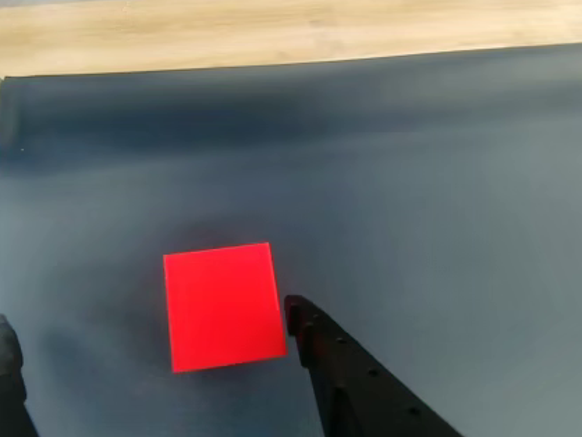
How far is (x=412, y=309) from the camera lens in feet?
0.448

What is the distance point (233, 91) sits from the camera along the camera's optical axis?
14.0cm

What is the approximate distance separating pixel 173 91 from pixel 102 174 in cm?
4.6

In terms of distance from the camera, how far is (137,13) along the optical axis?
0.940m

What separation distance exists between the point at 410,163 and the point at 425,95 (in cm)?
3.4

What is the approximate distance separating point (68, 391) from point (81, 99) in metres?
0.107

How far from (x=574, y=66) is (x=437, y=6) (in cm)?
124.4

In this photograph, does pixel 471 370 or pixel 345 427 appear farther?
pixel 471 370

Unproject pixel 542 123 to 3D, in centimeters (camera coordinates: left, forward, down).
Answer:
(-10.8, 17.1, -4.3)

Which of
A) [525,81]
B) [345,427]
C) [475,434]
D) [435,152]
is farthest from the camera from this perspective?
[525,81]

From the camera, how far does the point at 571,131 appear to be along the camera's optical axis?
0.570ft

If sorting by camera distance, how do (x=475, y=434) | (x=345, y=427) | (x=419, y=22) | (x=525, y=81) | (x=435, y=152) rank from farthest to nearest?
(x=419, y=22) → (x=525, y=81) → (x=435, y=152) → (x=475, y=434) → (x=345, y=427)

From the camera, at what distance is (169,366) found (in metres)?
0.111

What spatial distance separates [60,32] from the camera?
2.854 feet

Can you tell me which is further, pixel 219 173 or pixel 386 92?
pixel 386 92

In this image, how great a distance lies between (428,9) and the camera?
46.78 inches

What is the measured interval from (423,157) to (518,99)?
0.189 ft

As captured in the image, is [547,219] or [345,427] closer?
[345,427]

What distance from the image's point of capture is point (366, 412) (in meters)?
0.077

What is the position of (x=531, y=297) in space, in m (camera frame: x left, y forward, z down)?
(-0.088, 0.149, 0.029)

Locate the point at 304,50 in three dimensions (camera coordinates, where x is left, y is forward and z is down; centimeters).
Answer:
(-3.7, 103.9, -50.9)

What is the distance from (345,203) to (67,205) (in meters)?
0.105

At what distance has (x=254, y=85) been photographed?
0.143 m
